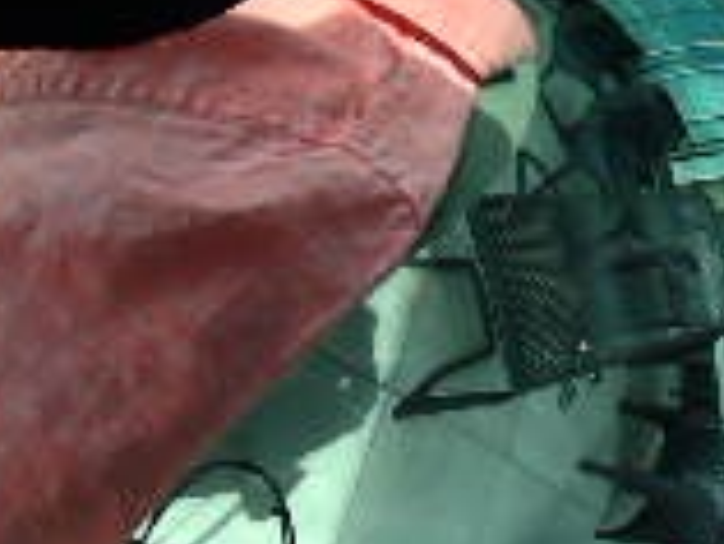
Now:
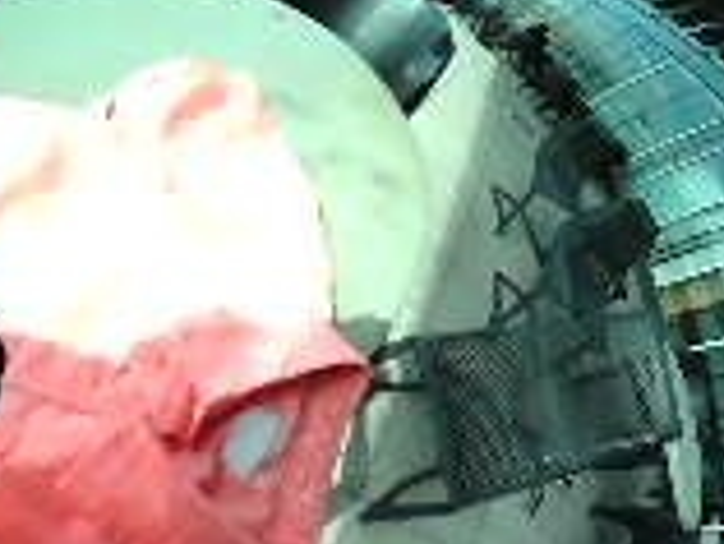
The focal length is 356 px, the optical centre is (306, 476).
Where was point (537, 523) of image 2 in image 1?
[569, 417]
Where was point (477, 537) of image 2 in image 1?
[512, 431]
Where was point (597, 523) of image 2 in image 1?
[625, 419]
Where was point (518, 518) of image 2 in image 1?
[551, 412]
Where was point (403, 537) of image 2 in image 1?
[440, 430]
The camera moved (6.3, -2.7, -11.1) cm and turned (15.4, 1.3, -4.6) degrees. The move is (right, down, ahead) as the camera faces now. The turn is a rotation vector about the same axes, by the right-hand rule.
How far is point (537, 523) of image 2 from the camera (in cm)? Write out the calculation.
Match in image 1: (569, 417)
Lens distortion: too large to triangulate
Depth by eye ≈ 156.6 cm
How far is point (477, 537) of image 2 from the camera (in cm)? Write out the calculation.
Match in image 1: (512, 431)
Lens distortion: too large to triangulate
Depth by eye ≈ 133.7 cm
